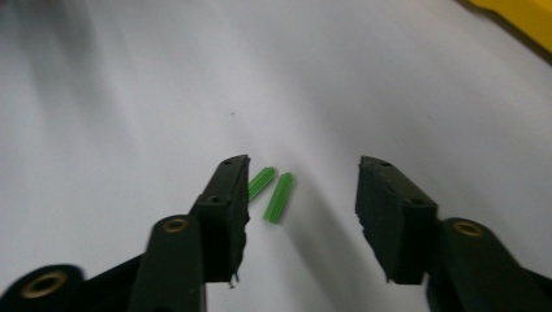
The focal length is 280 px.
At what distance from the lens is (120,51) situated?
192 millimetres

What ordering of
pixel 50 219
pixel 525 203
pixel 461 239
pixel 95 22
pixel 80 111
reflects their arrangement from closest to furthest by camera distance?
pixel 461 239, pixel 525 203, pixel 50 219, pixel 80 111, pixel 95 22

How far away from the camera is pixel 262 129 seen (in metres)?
0.15

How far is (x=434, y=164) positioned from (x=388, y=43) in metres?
0.07

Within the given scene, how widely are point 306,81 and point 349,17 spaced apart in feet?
0.17

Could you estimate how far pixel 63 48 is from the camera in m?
0.20

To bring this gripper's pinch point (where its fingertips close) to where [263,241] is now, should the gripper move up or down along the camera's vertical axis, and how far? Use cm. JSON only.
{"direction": "down", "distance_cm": 3.4}

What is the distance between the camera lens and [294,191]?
140 millimetres

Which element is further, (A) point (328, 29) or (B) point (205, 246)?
(A) point (328, 29)

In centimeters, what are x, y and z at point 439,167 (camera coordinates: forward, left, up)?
(13.4, -7.8, -0.5)

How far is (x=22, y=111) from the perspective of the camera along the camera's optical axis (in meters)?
0.19

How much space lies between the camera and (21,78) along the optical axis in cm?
19.7

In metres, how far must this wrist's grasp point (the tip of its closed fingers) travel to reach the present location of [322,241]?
0.04

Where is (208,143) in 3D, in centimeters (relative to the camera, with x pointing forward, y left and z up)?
(15.7, 3.7, 0.7)

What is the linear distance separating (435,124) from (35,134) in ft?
0.77

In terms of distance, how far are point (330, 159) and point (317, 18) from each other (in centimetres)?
9.4

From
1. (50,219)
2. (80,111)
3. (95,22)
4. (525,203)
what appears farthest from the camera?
(95,22)

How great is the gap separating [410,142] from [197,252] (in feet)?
0.39

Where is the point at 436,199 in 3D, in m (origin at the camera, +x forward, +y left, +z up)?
(0.129, -0.074, -0.020)

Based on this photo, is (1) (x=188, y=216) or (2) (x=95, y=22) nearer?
(1) (x=188, y=216)

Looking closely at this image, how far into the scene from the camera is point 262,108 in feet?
0.52

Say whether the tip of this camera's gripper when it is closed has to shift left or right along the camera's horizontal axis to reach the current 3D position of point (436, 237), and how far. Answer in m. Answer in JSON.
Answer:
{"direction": "right", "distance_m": 0.029}

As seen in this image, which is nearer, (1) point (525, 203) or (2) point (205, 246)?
(2) point (205, 246)

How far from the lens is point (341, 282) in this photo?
0.12 meters

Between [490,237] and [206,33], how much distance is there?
0.605 ft

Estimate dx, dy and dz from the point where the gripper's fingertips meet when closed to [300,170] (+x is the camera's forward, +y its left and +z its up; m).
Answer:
(0.031, -0.004, -0.001)

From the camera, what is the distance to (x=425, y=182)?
13.2 cm
